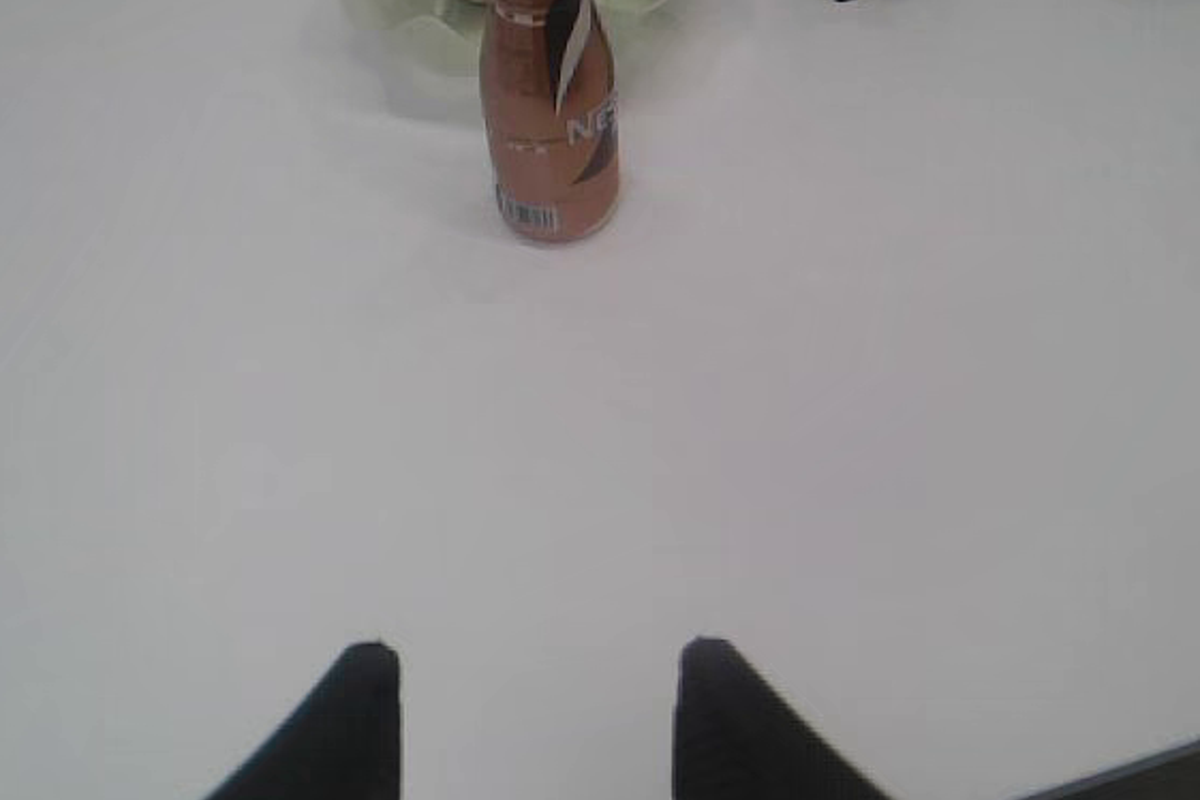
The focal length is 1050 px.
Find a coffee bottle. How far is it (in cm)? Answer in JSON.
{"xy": [552, 122], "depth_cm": 43.2}
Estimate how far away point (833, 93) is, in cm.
52.6
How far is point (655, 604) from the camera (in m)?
0.374
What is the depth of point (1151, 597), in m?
0.356
